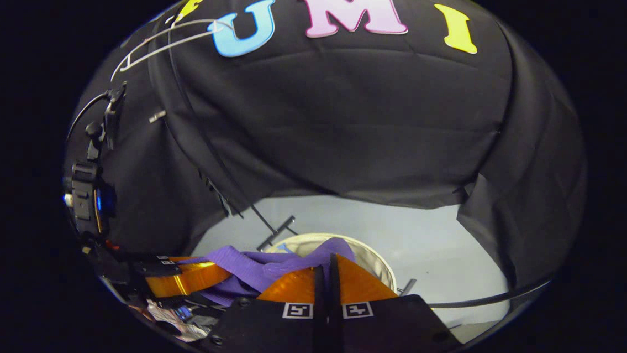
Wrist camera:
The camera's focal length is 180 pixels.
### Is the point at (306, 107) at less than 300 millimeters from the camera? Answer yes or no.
no

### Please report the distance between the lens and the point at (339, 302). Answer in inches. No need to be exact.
3 inches from the camera.

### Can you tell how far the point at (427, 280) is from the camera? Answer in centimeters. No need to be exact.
I'd say 53 centimeters.

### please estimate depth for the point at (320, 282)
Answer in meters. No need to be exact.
It's roughly 0.10 meters from the lens.

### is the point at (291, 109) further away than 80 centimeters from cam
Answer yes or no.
no

